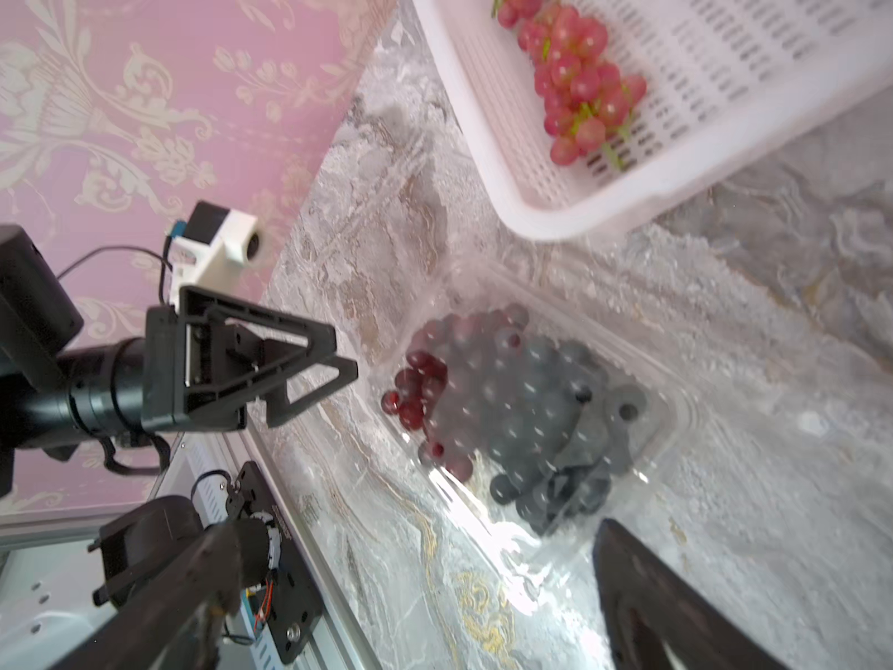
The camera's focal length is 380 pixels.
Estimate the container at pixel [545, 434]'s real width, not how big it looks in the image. I'd say 226mm.
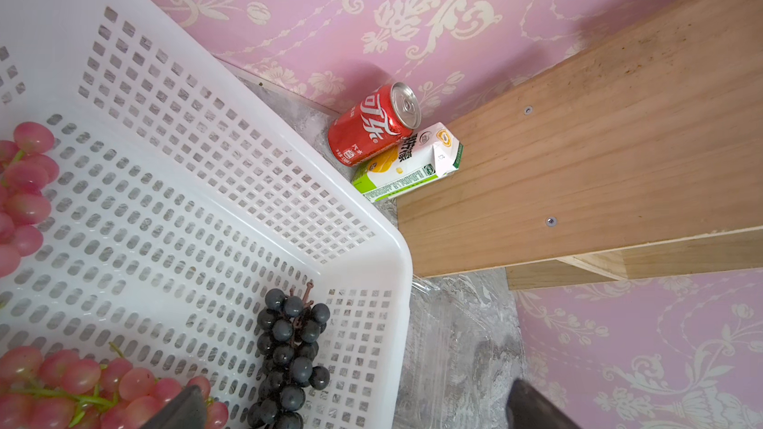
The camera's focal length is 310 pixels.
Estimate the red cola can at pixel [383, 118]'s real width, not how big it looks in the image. I'd say 60mm.
